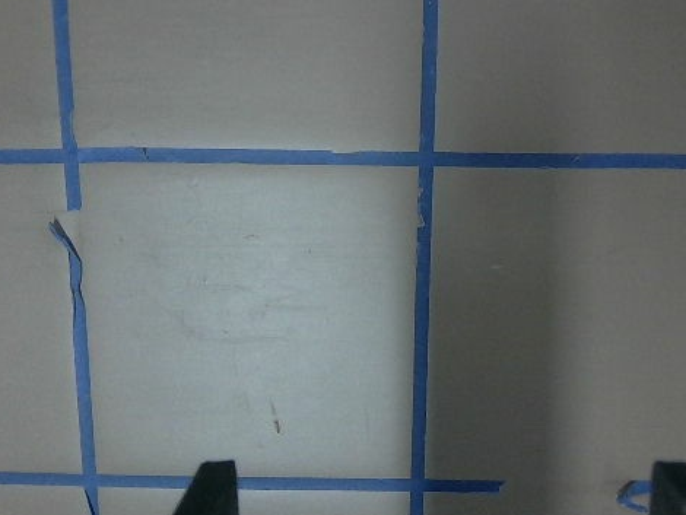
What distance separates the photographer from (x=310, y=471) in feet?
1.66

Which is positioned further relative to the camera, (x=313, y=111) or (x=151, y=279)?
(x=151, y=279)

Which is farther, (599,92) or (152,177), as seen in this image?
(152,177)

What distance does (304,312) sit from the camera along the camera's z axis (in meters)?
0.48

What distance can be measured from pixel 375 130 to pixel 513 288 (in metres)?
0.14

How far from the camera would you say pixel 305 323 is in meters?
0.48

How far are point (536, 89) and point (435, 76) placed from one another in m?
0.07

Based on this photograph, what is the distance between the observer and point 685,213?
1.478ft

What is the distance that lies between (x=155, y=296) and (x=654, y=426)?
0.37 metres

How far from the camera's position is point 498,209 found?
45.9cm

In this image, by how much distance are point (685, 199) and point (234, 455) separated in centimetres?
36.9

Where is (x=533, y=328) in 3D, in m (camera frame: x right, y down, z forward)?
(0.135, 0.051, 0.474)

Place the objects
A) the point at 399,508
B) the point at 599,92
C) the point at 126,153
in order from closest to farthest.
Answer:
the point at 599,92 < the point at 126,153 < the point at 399,508

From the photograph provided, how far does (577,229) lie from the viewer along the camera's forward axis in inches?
18.02

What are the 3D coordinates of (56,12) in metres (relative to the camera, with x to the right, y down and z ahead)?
(-0.188, -0.161, 0.452)

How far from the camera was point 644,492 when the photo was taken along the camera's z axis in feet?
1.61

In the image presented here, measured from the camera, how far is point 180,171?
468 millimetres

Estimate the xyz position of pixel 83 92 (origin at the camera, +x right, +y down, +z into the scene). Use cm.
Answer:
(-17.3, -11.1, 46.2)

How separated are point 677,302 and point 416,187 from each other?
0.20 metres

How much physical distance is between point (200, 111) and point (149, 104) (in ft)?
0.11

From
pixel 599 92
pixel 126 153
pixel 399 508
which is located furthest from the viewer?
pixel 399 508

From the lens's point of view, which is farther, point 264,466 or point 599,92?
point 264,466

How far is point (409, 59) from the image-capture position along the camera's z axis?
1.451 ft
